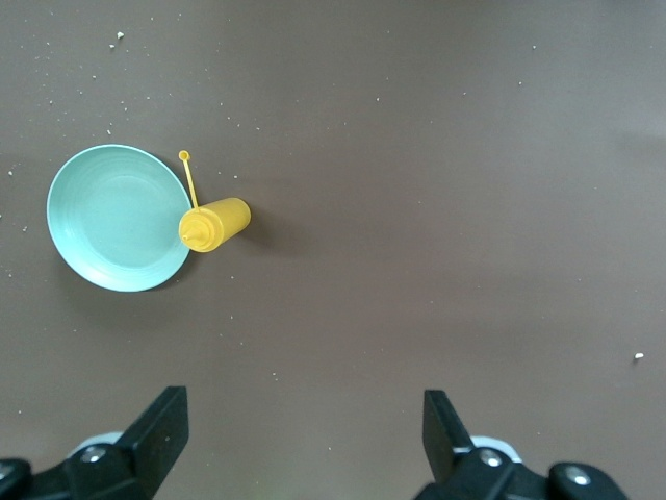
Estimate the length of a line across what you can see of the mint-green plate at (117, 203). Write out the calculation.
True size ≈ 19.6 cm
Edges: (118, 145), (118, 291)
Size in pixels = 291 − 145 = 146 px
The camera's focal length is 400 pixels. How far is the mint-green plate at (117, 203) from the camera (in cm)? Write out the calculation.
Distance from the camera = focal length × true size ÷ size in pixels = 400 × 19.6 ÷ 146 = 53.7 cm
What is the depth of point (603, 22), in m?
0.503
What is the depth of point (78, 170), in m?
0.527
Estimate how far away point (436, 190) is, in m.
0.546
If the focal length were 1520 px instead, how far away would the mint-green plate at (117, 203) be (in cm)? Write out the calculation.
Distance from the camera = focal length × true size ÷ size in pixels = 1520 × 19.6 ÷ 146 = 204.1 cm
